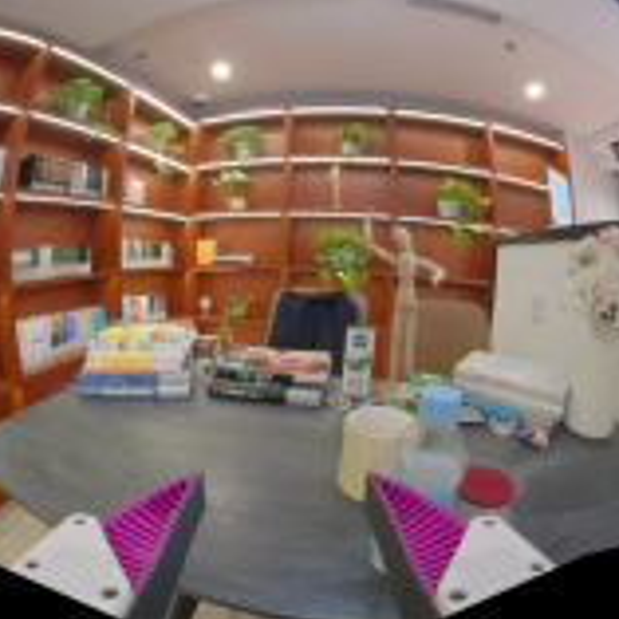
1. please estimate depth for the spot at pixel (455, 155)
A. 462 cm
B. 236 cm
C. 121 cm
B
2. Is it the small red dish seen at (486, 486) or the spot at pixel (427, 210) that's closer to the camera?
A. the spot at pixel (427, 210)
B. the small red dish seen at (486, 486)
B
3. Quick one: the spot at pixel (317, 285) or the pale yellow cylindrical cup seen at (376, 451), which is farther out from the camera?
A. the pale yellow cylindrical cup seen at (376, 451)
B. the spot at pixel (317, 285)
B
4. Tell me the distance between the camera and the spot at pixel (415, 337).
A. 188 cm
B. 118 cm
B
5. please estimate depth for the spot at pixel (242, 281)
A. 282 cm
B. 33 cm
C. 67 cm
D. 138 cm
A
